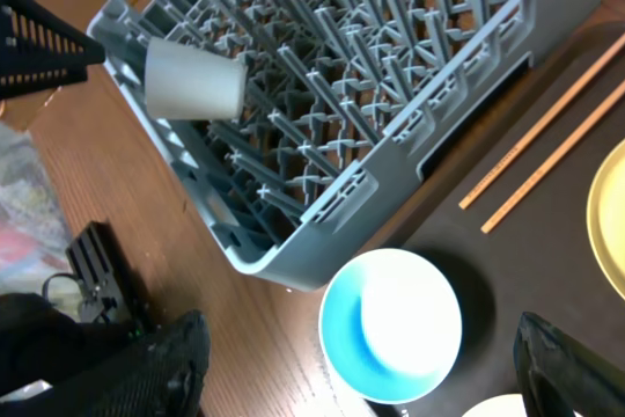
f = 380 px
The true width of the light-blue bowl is 0.12 meters.
